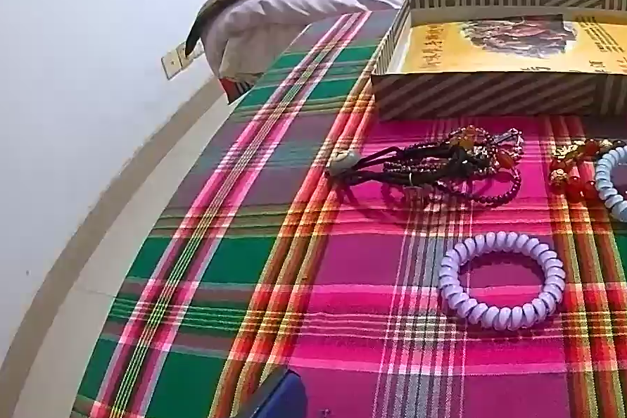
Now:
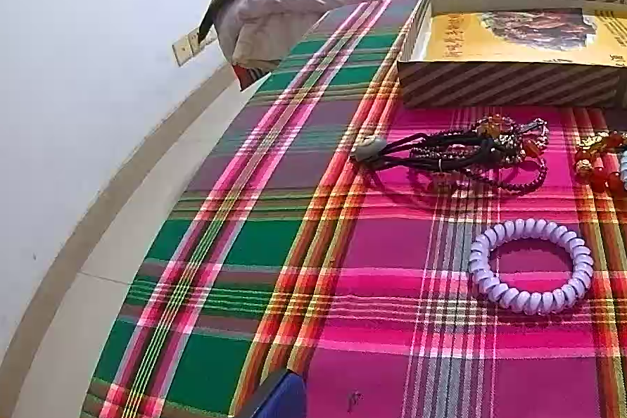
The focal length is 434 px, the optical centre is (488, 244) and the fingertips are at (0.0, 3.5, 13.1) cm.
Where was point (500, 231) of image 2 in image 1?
[470, 245]
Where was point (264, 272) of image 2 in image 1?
[240, 290]
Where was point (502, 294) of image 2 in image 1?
[471, 309]
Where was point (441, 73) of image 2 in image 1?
[417, 85]
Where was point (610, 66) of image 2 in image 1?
[589, 73]
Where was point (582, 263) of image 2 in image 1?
[553, 276]
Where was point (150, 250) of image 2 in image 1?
[131, 268]
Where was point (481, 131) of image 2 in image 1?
[453, 144]
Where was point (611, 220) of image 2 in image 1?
[585, 231]
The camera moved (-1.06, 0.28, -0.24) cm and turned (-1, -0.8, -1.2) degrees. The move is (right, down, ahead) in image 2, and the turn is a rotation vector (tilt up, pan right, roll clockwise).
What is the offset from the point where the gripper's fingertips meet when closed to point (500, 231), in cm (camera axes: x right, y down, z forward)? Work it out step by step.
Match in image 1: (470, 245)
Lens distortion: small
Corrected for the turn = (470, 245) rotated by (1, 0.8, 1.2) degrees = (476, 237)
Parallax in x = 476 − 500 = -24 px
Pixels from centre = 476 − 488 = -12 px
Depth = (focal length × move right − pixels from centre × move ahead) / parallax = (434 × (-1.06) − (-12) × (-0.24)) / (-24) = (-460.04 − 2.88) / (-24) = -462.92 / (-24) = 19.3 cm
Right of the camera = (x − centre x) × depth / focal length = (500 − 488) × 19.3 / 434 = 0.5 cm
Down from the camera = (y − centre y) × depth / focal length = (231 − 244) × 19.3 / 434 = -0.6 cm
Offset = (right, down, depth) − fingertips = (0.5, -0.6, 19.3) − (0.0, 3.5, 13.1) = (0.5, -4.1, 6.2) cm
Would closing now pinch that exact spot? no
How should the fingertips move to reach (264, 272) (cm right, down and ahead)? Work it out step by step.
Match in image 1: (240, 290)
Lens distortion: too large to triangulate
Depth ≈ 18.8 cm
Right of the camera ≈ -10.7 cm
Down from the camera ≈ 1.3 cm
Offset = (right, down, depth) − fingertips = (-10.7, 1.3, 18.8) − (0.0, 3.5, 13.1) = (-10.7, -2.2, 5.7) cm
Would closing now pinch that exact spot? no
